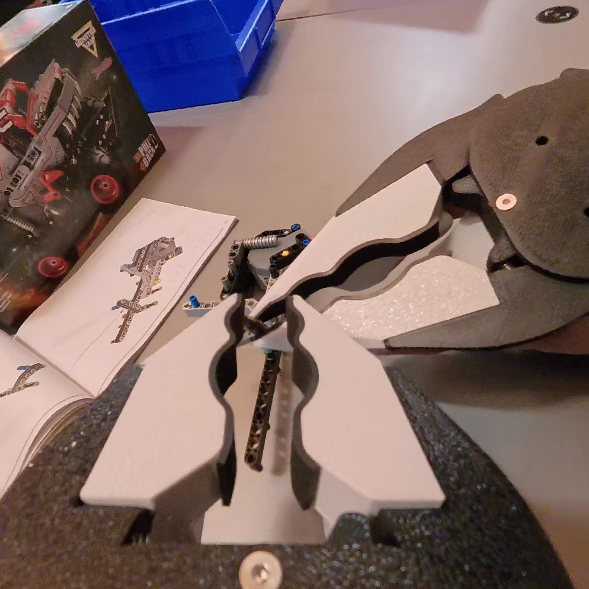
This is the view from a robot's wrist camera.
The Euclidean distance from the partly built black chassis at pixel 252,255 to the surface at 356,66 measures 32 centimetres.
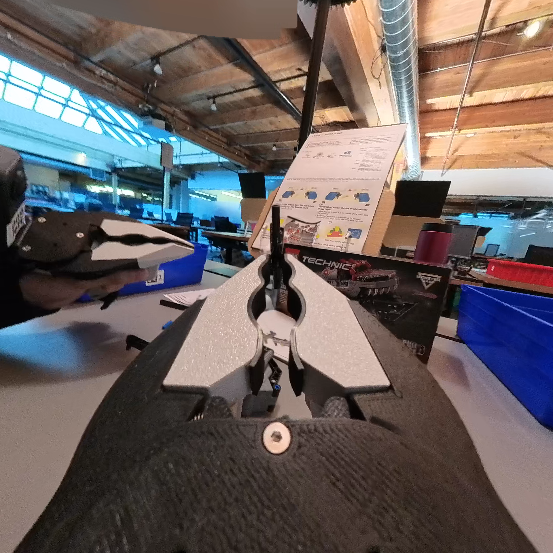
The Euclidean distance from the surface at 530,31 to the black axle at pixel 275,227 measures 443 centimetres.
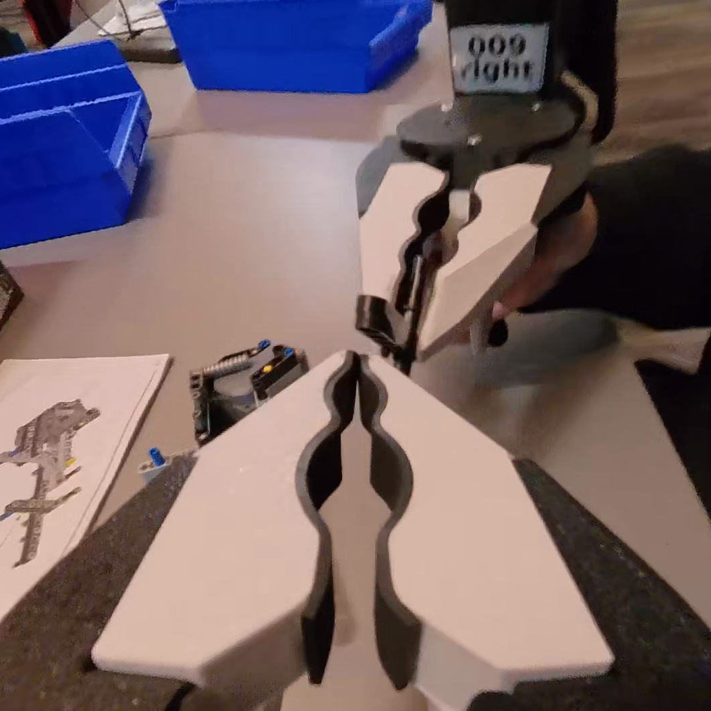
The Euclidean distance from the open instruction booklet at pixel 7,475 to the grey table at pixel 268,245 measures 25 centimetres.
